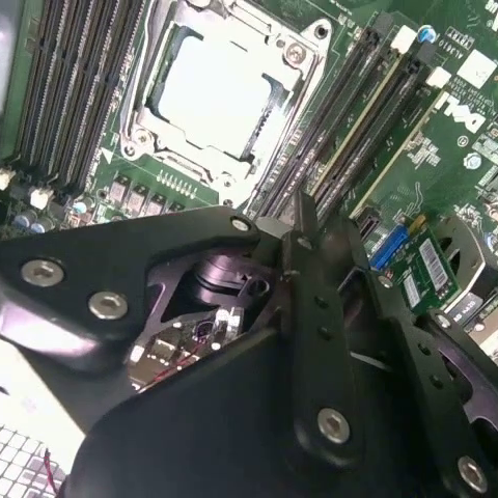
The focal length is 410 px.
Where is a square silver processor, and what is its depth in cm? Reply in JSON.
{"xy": [225, 78], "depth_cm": 18.1}
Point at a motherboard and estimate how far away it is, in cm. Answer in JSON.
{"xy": [458, 127], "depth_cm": 19.1}
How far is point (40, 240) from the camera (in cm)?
7.6
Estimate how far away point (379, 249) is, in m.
0.225
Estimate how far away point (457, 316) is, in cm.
16.0
